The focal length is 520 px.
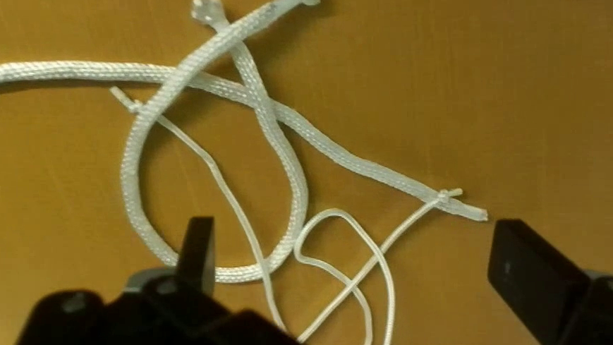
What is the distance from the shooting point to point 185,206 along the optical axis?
0.449m

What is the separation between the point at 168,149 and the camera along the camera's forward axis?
0.424 meters

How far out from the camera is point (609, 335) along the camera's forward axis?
0.321 feet

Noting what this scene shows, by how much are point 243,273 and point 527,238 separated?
14.04 inches

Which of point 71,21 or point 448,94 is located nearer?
point 71,21

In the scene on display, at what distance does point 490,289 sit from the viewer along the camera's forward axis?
0.544 metres

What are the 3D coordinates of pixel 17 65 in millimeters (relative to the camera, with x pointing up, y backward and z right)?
(81, -373, -219)

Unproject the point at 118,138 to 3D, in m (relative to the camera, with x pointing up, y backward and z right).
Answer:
(0.028, -0.413, -0.155)

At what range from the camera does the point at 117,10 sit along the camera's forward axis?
0.371 metres

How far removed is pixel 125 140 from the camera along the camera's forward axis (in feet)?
1.361

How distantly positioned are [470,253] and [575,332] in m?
0.438

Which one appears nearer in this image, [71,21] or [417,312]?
[71,21]

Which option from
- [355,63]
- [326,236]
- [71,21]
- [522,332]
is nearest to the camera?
[71,21]

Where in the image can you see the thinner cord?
(347, 289)

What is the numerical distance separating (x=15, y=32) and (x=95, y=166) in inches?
4.71

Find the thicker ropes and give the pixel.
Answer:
[70, 70]

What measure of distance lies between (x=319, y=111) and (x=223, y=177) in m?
0.100

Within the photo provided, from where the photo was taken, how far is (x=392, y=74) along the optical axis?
427mm

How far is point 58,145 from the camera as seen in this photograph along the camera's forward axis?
40.8 centimetres
